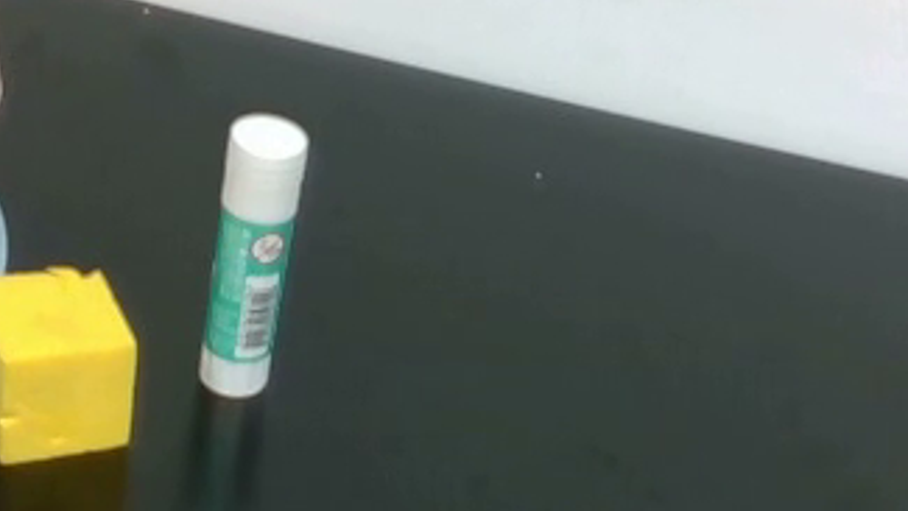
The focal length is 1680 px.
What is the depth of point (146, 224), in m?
0.450
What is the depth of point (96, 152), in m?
0.467
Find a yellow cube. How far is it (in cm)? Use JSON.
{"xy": [48, 347], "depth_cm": 36.3}
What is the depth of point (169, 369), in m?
0.409
